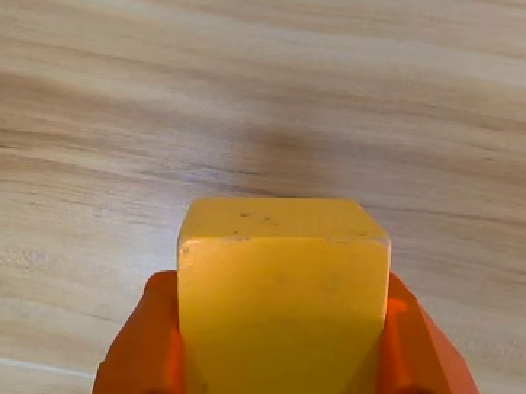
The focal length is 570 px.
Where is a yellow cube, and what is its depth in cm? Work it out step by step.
Pixel: (284, 276)
Edges: (179, 306), (385, 306)
Apparent size = 385 - 179 = 206 px
Actual size ≈ 4.2 cm
Depth = focal length × actual size / apparent size = 570 × 4.2 / 206 = 11.6 cm
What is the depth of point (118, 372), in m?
0.104
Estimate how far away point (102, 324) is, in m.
0.256
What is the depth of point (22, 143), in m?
0.236
